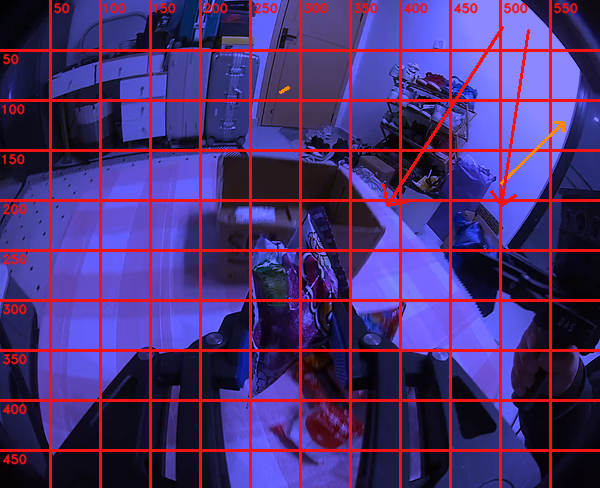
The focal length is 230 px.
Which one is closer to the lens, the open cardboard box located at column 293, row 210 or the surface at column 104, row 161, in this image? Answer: The open cardboard box located at column 293, row 210.
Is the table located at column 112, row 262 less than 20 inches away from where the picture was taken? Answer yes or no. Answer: Yes.
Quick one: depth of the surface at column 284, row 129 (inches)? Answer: 112.0 inches.
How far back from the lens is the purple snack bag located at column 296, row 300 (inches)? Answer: 4.2 inches.
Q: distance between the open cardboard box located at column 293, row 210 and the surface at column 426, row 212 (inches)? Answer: 54.0 inches.
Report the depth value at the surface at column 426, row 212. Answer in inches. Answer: 58.2 inches.
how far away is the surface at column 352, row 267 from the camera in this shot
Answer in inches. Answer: 14.9 inches.
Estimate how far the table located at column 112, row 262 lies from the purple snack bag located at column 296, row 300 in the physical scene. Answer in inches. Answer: 14.3 inches.
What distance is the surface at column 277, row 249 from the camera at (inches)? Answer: 4.6 inches.
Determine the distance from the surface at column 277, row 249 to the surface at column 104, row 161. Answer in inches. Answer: 87.7 inches.
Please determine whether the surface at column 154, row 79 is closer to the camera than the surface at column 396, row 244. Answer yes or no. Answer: No.
